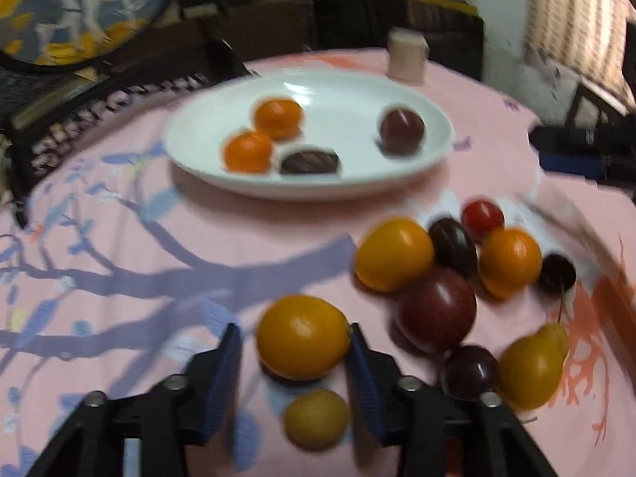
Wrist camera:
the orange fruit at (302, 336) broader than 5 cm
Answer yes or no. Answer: No.
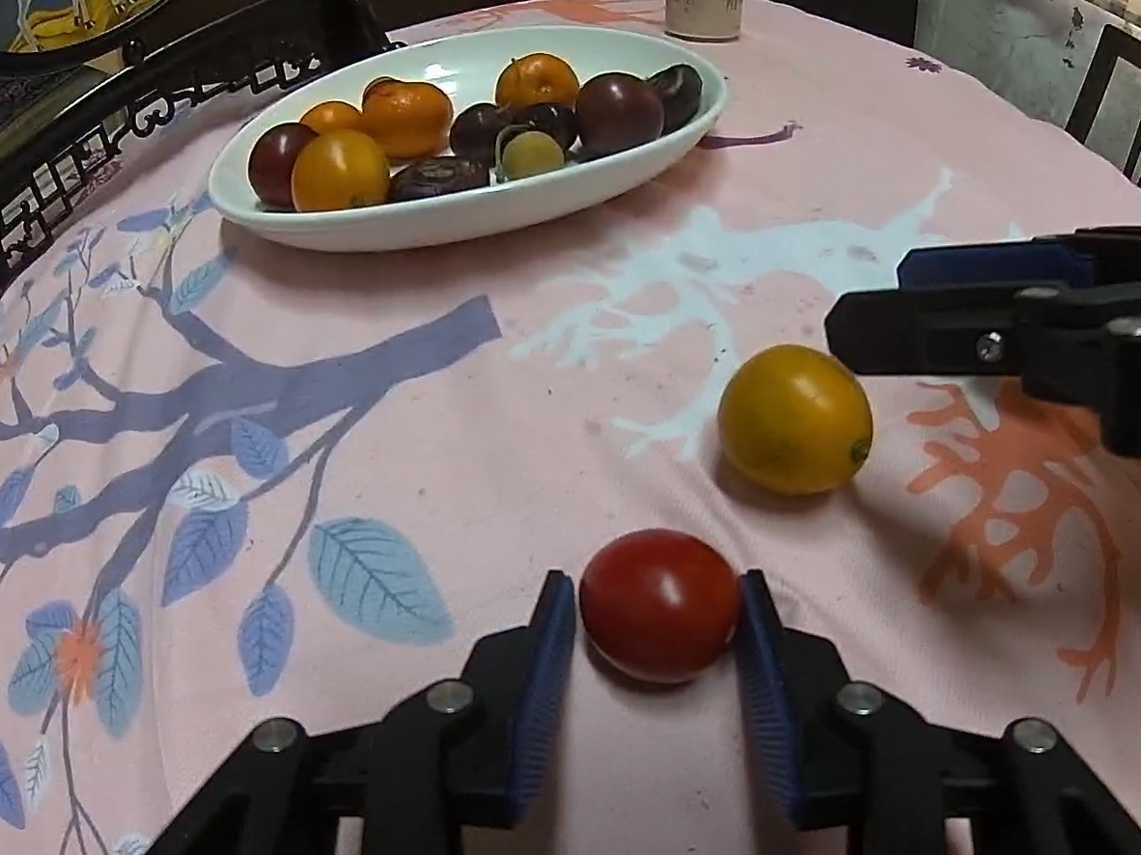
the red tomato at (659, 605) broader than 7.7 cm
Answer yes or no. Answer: No.
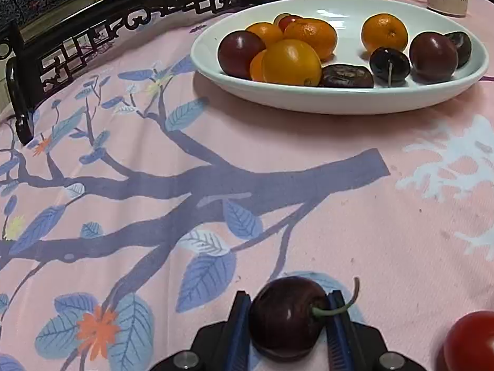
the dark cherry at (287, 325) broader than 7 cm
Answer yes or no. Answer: No.
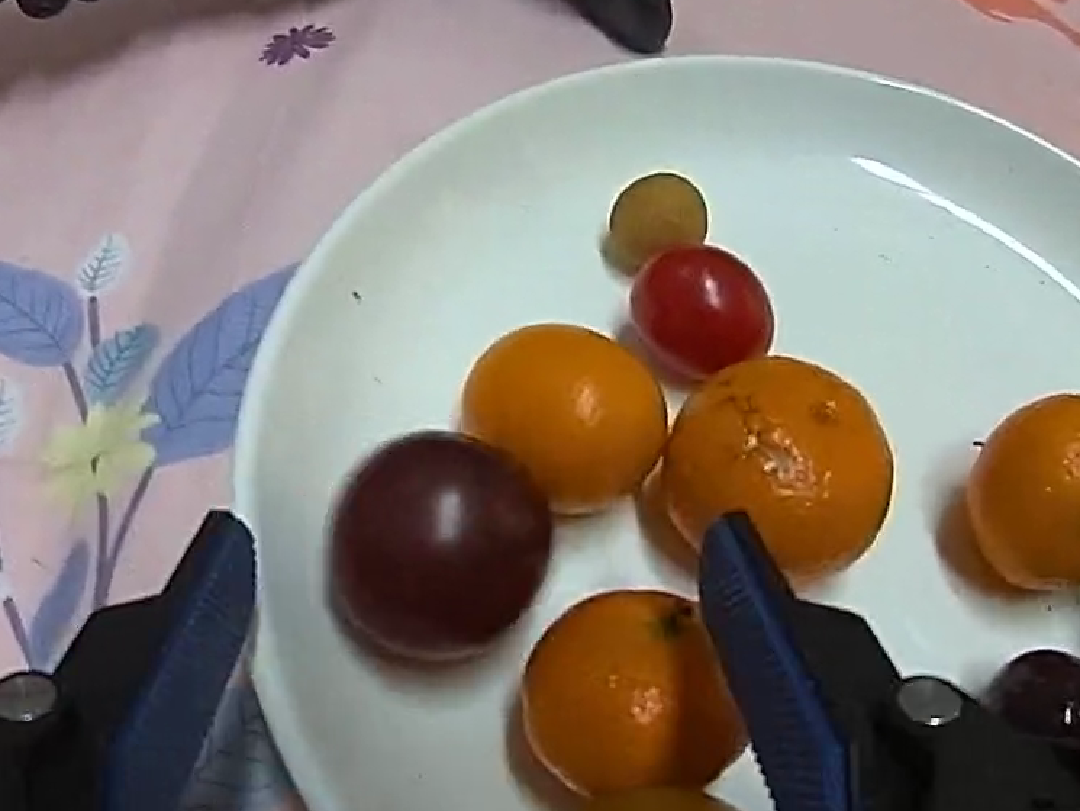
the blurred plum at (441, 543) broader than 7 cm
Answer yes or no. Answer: No.
